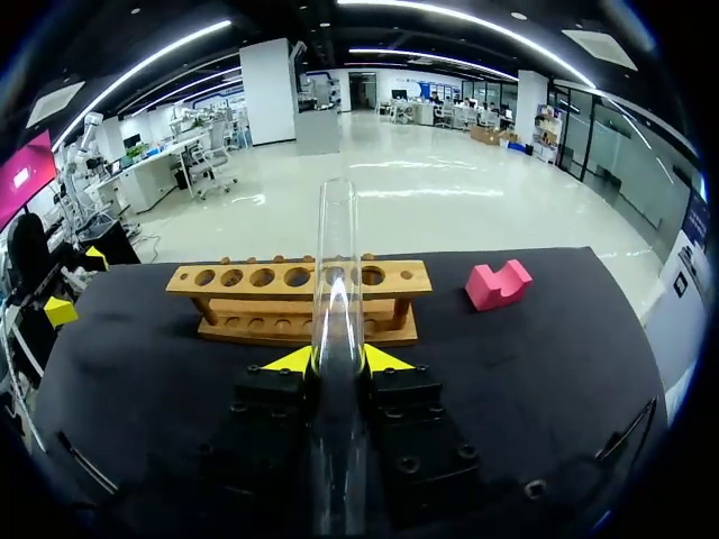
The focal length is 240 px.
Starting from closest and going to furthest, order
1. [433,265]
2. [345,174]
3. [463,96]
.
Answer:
[433,265]
[345,174]
[463,96]

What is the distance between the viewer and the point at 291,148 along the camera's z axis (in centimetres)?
393.6

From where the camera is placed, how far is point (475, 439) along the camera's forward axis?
0.14m

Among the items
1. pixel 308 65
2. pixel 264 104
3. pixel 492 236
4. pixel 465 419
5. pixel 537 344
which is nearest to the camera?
pixel 465 419

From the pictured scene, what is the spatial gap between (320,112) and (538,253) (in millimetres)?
3561

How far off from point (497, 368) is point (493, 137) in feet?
20.02

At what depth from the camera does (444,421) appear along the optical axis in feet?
0.19

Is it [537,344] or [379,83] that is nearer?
[537,344]

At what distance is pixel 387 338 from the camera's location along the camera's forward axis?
0.22 m

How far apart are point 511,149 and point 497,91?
1962 millimetres

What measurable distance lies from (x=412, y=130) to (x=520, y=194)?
320.7 cm

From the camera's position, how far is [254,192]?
247.3cm

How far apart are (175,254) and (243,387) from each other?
213.3 centimetres

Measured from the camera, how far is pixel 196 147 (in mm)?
2560

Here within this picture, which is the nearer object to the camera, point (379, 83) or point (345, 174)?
point (345, 174)

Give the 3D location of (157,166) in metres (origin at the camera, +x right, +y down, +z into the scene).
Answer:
(-2.791, -1.414, 2.517)

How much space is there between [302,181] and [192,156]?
1.59 metres

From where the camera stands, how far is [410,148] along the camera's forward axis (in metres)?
3.57

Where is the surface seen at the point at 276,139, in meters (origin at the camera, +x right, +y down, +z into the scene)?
(-1.380, -2.475, 4.252)

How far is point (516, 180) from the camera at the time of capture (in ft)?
9.13

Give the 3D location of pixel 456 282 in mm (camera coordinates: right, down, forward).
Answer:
(147, 28, 288)

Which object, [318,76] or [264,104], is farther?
[318,76]

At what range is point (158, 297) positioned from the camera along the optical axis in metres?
0.28
